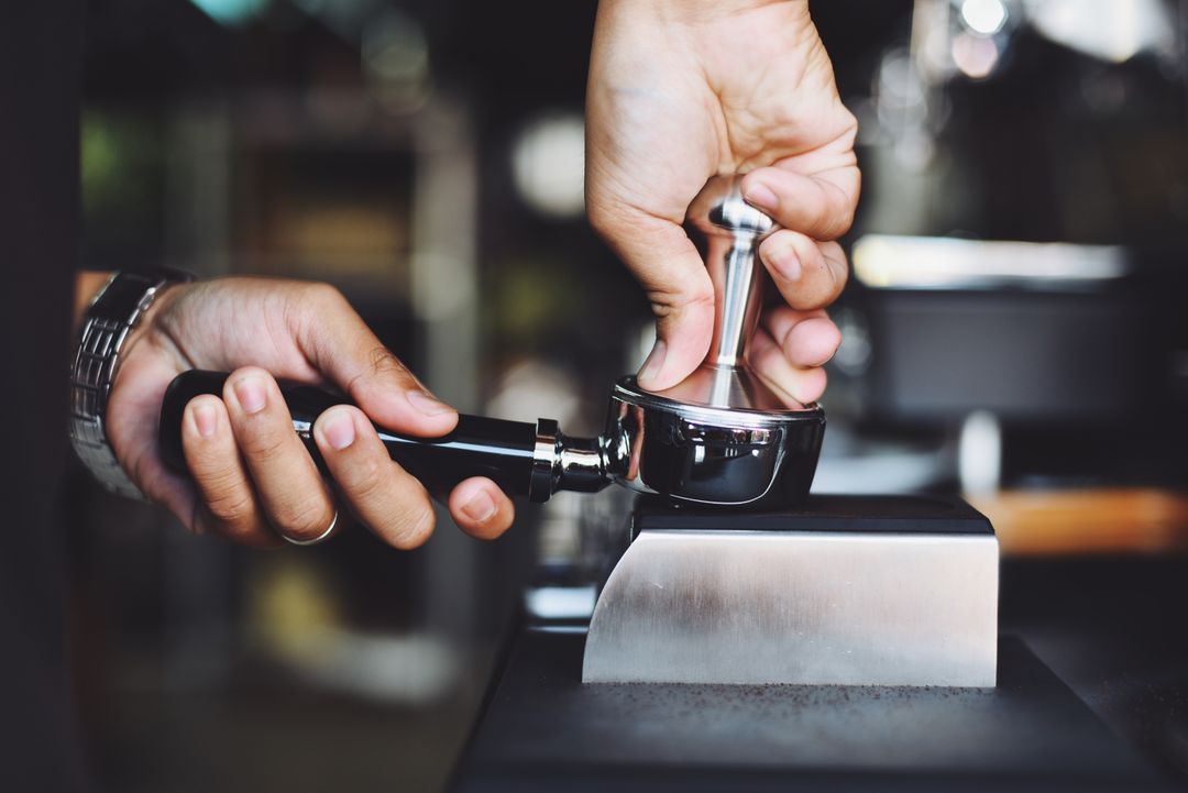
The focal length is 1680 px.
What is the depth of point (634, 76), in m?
0.524
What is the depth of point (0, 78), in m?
0.581
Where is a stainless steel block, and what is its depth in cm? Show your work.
Position in the image: (800, 607)
Edge pixels: (593, 617), (996, 596)
Size in the image = √((996 - 593)² + (617 - 596)²) = 404 px
Physical size ≈ 11.1 cm
Depth = focal length × physical size / size in the image = 1680 × 11.1 / 404 = 46.2 cm
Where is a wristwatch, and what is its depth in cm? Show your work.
Position in the image: (103, 369)
Edge pixels: (89, 470), (128, 271)
Size in the image = √((128 - 89)² + (470 - 271)²) = 203 px
Physical size ≈ 7.3 cm
Depth = focal length × physical size / size in the image = 1680 × 7.3 / 203 = 60.4 cm
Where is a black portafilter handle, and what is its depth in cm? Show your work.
Position in the image: (424, 459)
Edge pixels: (163, 405), (605, 476)
Size in the image = √((605 - 163)² + (476 - 405)²) = 448 px
Physical size ≈ 13.6 cm
Depth = focal length × physical size / size in the image = 1680 × 13.6 / 448 = 51.0 cm
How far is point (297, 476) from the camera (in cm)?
54.3
